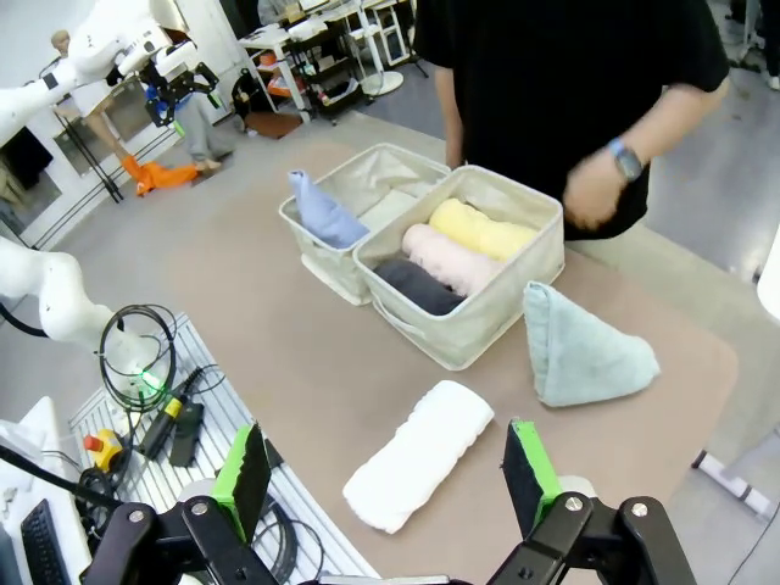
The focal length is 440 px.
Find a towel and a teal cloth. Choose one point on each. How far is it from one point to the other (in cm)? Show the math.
Towel: at (402, 475), depth ≈ 51.8 cm
Teal cloth: at (586, 362), depth ≈ 51.7 cm
Offset in the image plane ≈ 27.0 cm
Depth offset = 51.8 − 51.7 = 0.1 cm
Total distance = √(offset in the image plane² + depth offset²) = √(27.0² + 0.1²) = 27.0 cm
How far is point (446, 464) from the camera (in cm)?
53.2
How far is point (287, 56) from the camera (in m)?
2.795
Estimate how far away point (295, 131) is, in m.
3.222
